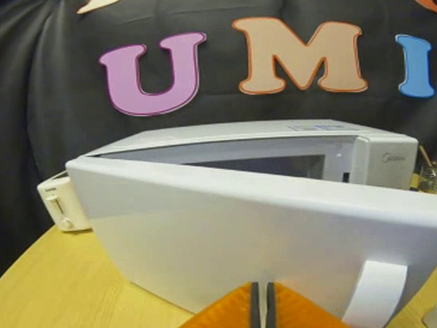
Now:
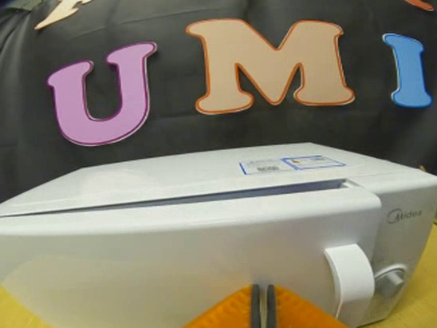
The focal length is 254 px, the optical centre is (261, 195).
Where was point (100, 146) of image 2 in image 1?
[151, 116]
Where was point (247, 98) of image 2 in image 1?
[281, 83]
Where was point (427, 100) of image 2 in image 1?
[431, 91]
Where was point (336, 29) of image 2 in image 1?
[356, 30]
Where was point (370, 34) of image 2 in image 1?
[385, 34]
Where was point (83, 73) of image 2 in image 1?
[136, 54]
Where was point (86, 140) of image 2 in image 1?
[137, 111]
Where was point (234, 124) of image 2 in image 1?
[268, 103]
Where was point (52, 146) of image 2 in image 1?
[98, 117]
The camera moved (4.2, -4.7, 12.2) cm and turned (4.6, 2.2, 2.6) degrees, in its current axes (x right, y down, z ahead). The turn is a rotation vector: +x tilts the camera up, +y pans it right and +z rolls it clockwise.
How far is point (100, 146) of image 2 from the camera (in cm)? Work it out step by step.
In image 1: (151, 116)
Lens distortion: too large to triangulate
Depth by eye ~ 49.2 cm
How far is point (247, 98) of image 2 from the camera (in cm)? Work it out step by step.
In image 1: (281, 83)
Lens distortion: too large to triangulate
Depth by eye ~ 51.3 cm
